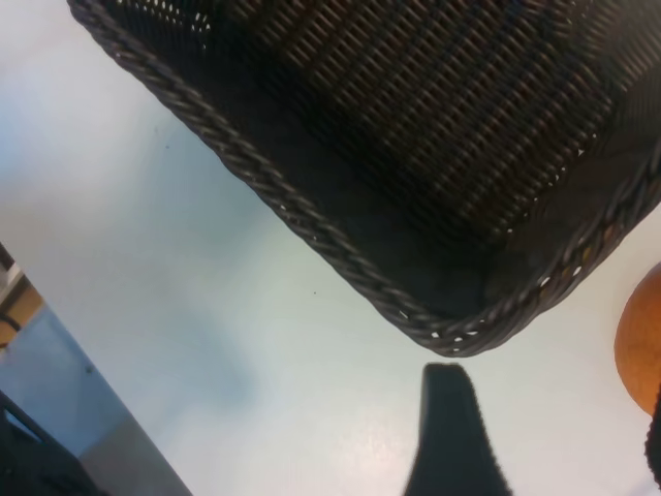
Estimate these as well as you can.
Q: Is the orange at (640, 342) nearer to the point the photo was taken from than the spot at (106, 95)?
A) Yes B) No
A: A)
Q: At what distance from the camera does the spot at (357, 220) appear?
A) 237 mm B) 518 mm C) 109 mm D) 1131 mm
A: A)
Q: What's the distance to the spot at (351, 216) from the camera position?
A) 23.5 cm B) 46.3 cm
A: A)
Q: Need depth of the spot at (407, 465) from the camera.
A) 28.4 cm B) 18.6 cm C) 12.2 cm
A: A)
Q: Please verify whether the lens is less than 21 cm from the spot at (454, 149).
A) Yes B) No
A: B)
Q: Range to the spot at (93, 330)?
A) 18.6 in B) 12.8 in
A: B)
